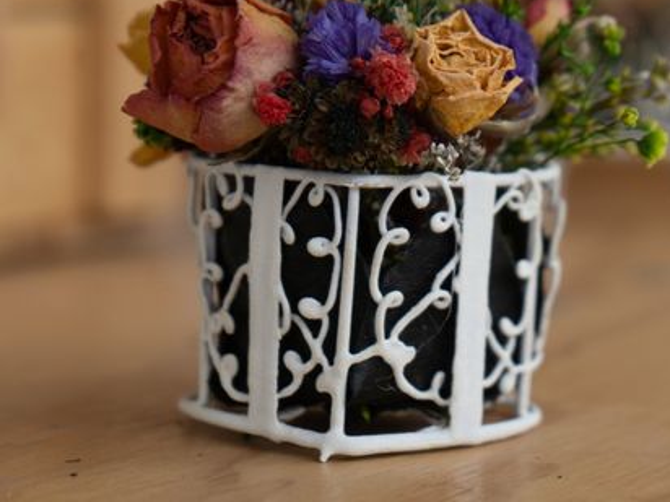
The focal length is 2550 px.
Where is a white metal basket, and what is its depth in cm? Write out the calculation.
Pixel: (356, 314)
Endpoints: (204, 307), (552, 301)
Span in pixels = √((552 − 204)² + (307 − 301)²) = 348 px
True span ≈ 7.6 cm
Distance from the camera = focal length × true span ÷ span in pixels = 2550 × 7.6 ÷ 348 = 55.7 cm
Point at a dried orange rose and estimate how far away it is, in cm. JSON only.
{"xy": [212, 65], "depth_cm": 52.9}
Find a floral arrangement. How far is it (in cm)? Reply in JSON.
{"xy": [384, 38], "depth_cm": 53.8}
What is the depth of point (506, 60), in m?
0.543
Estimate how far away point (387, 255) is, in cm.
55.1
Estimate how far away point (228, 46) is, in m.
0.533
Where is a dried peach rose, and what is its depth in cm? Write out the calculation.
Pixel: (461, 73)
Endpoints: (444, 20), (477, 125)
Span in pixels = √((477 − 444)² + (125 − 20)²) = 110 px
True span ≈ 2.3 cm
Distance from the camera = focal length × true span ÷ span in pixels = 2550 × 2.3 ÷ 110 = 53.3 cm
